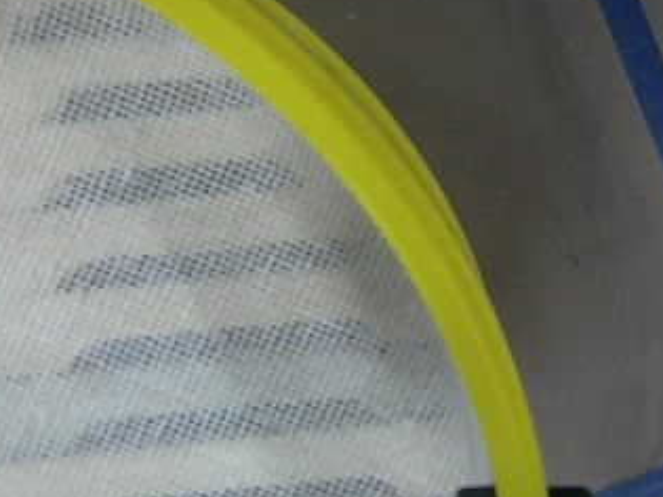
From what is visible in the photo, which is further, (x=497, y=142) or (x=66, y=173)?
(x=497, y=142)

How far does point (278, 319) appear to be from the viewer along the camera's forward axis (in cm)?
17.0

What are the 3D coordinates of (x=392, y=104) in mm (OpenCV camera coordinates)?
(16, -37, 250)

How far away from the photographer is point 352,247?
0.534 ft

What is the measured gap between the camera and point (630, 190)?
0.25m

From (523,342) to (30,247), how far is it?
0.439ft

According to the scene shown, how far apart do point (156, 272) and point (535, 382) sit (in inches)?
4.96

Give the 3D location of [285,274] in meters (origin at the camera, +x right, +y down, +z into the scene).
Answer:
(-0.008, 0.004, 0.167)

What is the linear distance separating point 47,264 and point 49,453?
3.5 cm

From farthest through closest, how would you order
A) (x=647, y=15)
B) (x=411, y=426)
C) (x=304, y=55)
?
(x=647, y=15), (x=411, y=426), (x=304, y=55)

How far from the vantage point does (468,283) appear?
0.13 metres

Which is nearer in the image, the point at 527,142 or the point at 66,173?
the point at 66,173

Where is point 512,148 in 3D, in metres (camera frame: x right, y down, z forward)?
(0.047, -0.026, 0.250)

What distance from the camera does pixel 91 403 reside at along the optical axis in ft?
0.59

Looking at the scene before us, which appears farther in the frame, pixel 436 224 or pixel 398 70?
pixel 398 70

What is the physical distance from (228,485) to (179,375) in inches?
0.83

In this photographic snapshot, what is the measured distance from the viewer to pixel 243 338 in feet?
0.56

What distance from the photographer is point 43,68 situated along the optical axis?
0.539ft

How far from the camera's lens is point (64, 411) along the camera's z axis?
18.1 centimetres

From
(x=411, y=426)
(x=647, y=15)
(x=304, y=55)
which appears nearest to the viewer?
(x=304, y=55)

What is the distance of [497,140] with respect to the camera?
0.25 meters

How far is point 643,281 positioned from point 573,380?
3.3cm

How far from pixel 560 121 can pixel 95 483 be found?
0.462 ft
